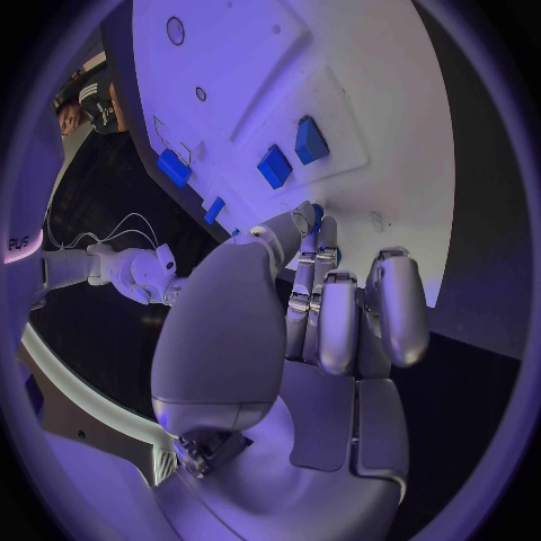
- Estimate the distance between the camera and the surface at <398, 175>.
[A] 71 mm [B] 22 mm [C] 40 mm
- A
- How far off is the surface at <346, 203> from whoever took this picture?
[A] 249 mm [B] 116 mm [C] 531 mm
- B
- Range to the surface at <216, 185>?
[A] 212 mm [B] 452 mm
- A
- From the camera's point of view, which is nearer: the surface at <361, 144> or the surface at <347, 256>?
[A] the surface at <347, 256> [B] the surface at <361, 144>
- B
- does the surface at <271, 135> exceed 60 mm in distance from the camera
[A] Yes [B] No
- A
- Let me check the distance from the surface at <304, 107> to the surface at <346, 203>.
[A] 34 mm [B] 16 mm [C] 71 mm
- C
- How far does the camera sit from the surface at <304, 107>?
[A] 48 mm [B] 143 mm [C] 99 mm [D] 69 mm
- D
